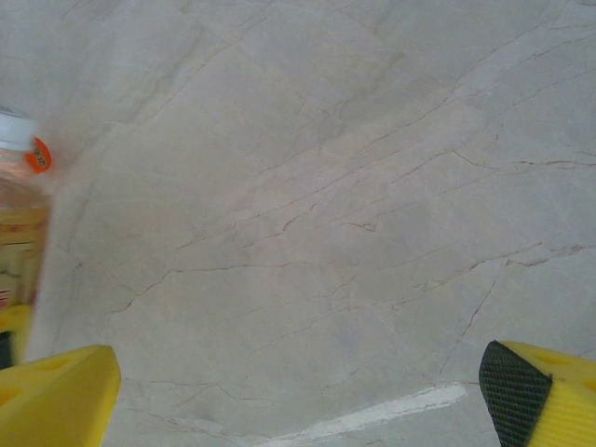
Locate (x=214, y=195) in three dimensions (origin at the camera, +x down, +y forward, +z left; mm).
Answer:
(-20, 253, 55)

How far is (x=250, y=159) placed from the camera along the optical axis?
245 millimetres

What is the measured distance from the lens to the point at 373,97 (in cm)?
22.3

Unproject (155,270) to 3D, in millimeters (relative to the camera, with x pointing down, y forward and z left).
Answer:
(34, 268, 102)

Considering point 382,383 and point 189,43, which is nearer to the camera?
point 382,383

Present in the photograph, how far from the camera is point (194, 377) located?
0.260 m

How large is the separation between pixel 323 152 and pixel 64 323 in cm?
24.7

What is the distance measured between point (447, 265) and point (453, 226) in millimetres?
23

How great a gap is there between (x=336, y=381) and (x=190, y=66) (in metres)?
0.235

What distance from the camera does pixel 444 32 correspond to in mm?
211

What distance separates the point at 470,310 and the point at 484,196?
0.066 metres

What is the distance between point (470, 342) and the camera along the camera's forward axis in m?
0.209

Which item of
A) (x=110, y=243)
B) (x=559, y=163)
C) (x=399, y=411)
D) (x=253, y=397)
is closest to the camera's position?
(x=559, y=163)

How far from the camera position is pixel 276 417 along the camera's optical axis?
24.3 cm

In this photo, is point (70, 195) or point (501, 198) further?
point (70, 195)

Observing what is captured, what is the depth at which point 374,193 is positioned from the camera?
22.3 centimetres

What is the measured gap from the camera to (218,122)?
0.826ft
